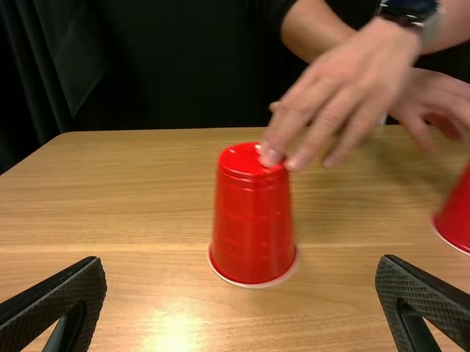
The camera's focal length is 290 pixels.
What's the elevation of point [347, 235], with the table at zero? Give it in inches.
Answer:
Its height is 0.0 inches.
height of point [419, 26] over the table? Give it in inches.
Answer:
It's 8.2 inches up.
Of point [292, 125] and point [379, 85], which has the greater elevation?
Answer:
Point [379, 85] is higher.
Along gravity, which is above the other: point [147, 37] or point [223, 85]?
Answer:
It's point [147, 37].
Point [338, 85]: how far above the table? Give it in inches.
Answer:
It's 6.7 inches up.
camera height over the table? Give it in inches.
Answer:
It's 9.0 inches up.
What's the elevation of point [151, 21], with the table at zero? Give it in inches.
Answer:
It's 8.2 inches up.
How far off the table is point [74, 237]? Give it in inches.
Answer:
It's 0.0 inches up.
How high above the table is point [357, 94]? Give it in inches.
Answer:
Its height is 6.4 inches.
